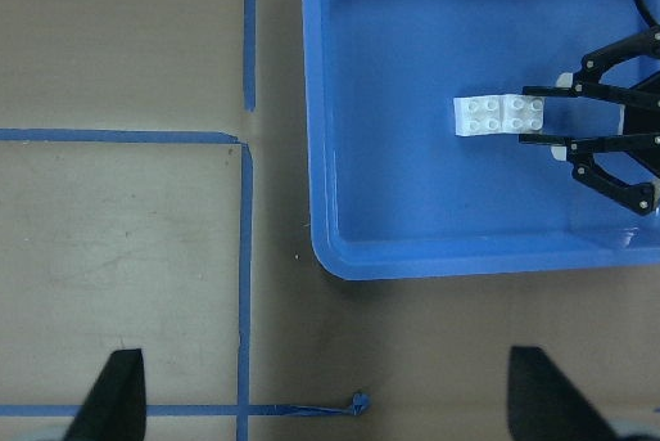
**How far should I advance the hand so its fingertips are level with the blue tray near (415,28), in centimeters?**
36.3 cm

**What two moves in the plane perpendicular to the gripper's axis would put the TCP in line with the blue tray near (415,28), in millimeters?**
97 mm right; 112 mm up

